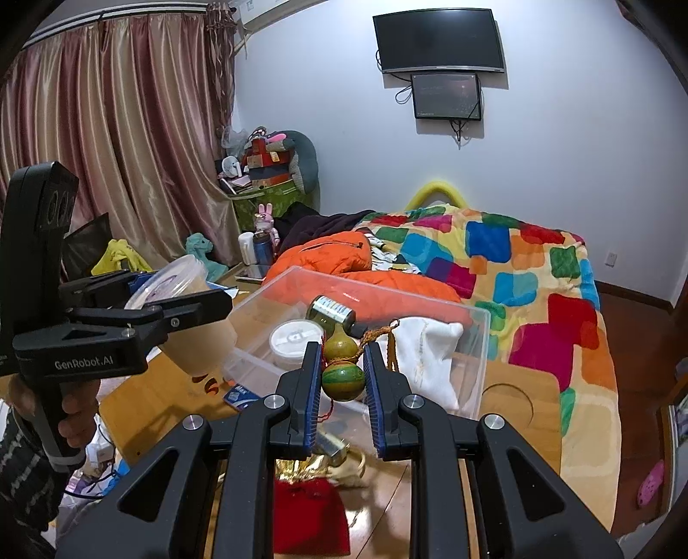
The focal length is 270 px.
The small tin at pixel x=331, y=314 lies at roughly 31.5 cm from the camera.
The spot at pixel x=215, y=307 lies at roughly 14.0 cm from the camera.
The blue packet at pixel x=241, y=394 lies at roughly 25.8 cm from the camera.
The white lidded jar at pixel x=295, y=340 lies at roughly 29.4 cm from the camera.
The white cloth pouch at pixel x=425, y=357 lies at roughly 23.4 cm from the camera.
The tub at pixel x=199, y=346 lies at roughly 15.5 cm from the camera.
